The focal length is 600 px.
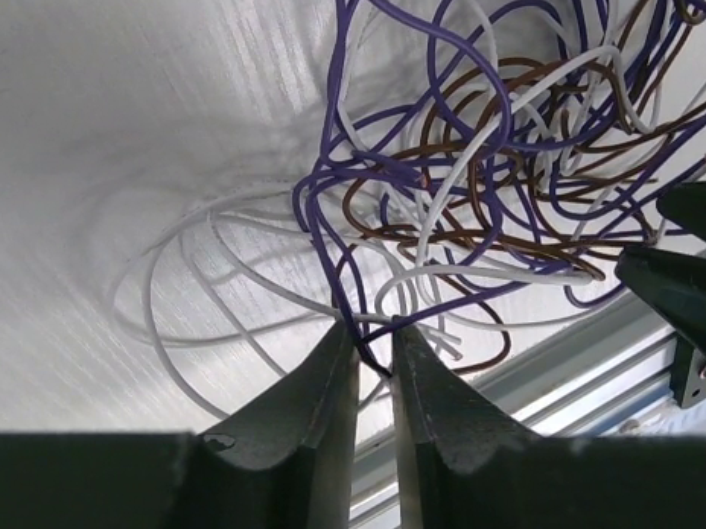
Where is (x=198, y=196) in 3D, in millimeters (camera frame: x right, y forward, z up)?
(-39, 149, 17)

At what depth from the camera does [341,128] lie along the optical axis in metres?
0.150

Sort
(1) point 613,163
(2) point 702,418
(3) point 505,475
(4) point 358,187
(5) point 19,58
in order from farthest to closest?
1. (2) point 702,418
2. (1) point 613,163
3. (4) point 358,187
4. (5) point 19,58
5. (3) point 505,475

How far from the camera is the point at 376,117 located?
15.2 cm

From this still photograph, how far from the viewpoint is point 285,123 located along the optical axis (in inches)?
5.75

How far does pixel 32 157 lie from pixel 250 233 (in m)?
0.054

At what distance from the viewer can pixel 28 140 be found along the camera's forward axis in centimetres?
12.6

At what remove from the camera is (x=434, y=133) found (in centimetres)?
15.9

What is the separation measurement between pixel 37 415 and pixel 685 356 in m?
0.288

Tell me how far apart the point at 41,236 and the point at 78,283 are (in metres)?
0.016

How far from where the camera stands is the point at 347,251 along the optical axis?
175 mm

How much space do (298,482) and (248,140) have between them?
0.103 metres

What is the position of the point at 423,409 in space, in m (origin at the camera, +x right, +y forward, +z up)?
(0.010, 0.086, -0.021)

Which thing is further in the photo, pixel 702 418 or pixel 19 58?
pixel 702 418

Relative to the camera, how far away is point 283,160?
5.96 inches

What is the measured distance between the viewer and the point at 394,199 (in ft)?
0.544

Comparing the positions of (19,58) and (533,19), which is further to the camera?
(533,19)

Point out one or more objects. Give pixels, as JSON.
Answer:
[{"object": "cables", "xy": [528, 143]}]
